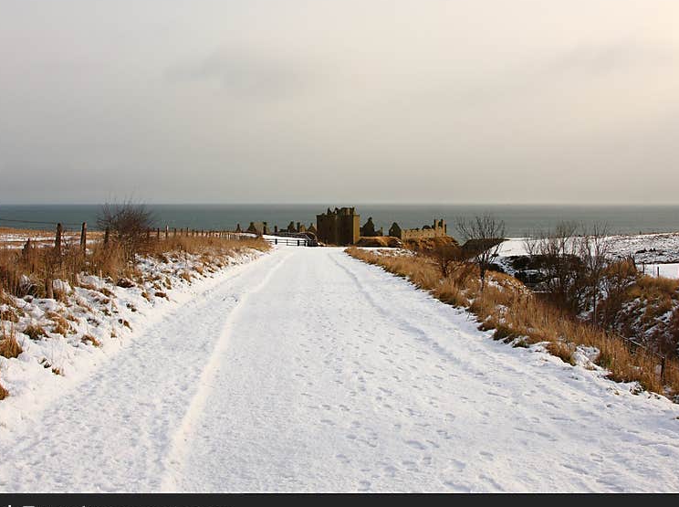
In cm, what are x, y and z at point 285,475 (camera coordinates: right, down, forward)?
(-48, 198, 463)

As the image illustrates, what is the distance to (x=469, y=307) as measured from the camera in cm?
1410

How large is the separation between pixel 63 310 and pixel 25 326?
1235 mm

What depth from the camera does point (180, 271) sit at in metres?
18.8

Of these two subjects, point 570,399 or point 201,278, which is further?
point 201,278

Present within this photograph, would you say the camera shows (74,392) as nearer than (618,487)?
No

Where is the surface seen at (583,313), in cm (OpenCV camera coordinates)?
(1135, 281, 2408)

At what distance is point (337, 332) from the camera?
37.3 ft

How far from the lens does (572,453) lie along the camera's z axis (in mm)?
5141

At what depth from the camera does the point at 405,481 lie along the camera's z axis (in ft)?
15.0

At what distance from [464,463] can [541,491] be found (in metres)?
0.75

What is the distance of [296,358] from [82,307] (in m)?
4.58

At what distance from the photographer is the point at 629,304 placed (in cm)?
2376

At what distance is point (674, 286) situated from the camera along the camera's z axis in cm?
2376

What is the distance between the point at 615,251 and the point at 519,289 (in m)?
29.2

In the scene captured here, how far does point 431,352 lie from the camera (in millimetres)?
9667

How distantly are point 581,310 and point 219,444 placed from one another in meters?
22.5

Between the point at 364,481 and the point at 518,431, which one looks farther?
the point at 518,431

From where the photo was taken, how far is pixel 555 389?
7.29 metres

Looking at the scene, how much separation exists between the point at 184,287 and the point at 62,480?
1260 centimetres
